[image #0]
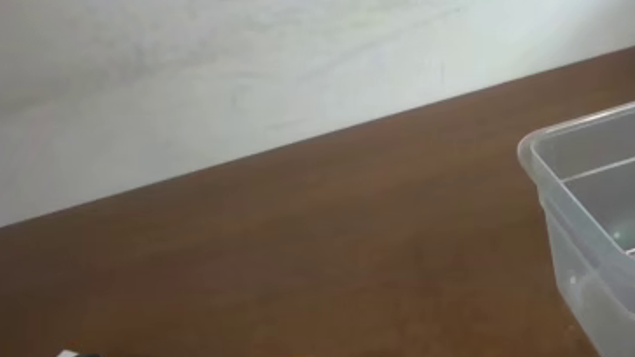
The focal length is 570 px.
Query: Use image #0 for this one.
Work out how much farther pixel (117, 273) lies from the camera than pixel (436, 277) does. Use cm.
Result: 12.9
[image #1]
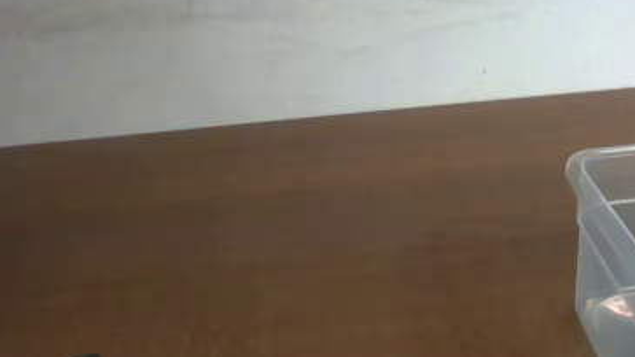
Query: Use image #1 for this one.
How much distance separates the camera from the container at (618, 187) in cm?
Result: 29.6
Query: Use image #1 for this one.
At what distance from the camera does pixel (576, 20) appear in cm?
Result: 56.8
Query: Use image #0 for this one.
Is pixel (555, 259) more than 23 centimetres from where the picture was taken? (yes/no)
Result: Yes.
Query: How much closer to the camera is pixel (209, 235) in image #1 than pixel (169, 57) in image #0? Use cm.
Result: 13.2
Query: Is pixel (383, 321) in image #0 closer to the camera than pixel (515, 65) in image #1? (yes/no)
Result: Yes.
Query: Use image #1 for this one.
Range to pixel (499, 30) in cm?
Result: 57.9
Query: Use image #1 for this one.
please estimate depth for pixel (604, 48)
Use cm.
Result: 58.1
